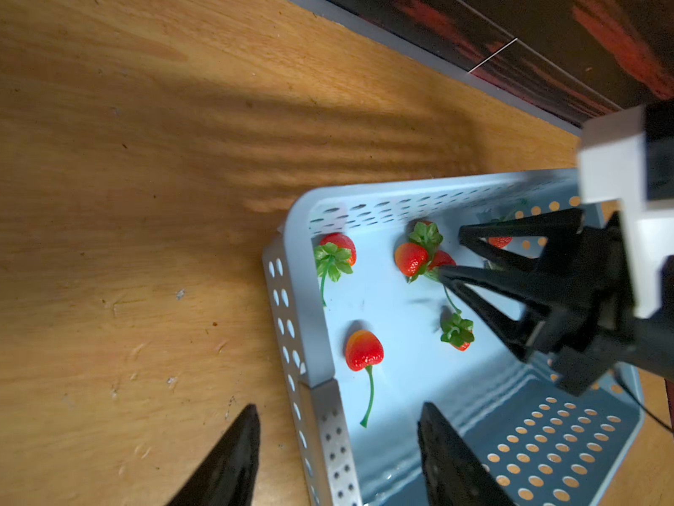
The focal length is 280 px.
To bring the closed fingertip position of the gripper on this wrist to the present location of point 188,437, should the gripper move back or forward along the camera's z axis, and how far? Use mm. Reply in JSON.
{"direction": "forward", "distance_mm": 54}

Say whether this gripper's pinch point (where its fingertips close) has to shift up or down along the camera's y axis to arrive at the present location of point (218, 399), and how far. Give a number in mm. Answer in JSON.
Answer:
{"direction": "down", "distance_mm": 27}

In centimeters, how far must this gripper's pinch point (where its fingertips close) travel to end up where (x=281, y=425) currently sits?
9.9

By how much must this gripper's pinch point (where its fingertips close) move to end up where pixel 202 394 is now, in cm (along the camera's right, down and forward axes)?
(-7.2, 2.3, 5.9)

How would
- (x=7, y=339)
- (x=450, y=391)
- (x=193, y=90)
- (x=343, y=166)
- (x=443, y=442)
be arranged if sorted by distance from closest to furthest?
1. (x=443, y=442)
2. (x=7, y=339)
3. (x=193, y=90)
4. (x=343, y=166)
5. (x=450, y=391)

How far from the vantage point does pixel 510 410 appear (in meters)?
0.280

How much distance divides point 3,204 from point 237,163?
109 millimetres

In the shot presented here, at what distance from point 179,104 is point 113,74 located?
33mm

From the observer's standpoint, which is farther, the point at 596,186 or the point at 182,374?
the point at 182,374

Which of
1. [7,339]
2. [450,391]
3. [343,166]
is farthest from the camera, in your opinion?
[450,391]

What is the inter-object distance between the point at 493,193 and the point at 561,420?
0.209 m

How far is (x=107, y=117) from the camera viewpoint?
14.7cm

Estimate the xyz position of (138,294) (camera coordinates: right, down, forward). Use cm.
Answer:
(-10.4, 2.0, 14.5)

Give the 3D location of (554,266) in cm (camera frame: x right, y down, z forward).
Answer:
(14.2, 0.8, 18.8)

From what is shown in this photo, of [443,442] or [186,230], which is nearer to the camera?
[443,442]

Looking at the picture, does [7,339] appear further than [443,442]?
Yes

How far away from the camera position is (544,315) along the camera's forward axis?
0.171 meters

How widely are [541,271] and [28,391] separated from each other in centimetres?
28.2

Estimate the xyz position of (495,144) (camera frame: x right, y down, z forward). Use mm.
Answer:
(190, -121, 345)

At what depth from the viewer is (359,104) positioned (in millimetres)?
242

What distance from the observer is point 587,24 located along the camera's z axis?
0.300m

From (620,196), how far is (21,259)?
26.5cm

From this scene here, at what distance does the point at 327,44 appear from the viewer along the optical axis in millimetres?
232

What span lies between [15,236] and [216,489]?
14.5cm

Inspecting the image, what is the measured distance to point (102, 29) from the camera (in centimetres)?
15.0

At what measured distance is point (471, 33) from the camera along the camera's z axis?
0.982 ft

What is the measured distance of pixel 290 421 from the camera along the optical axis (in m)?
0.177
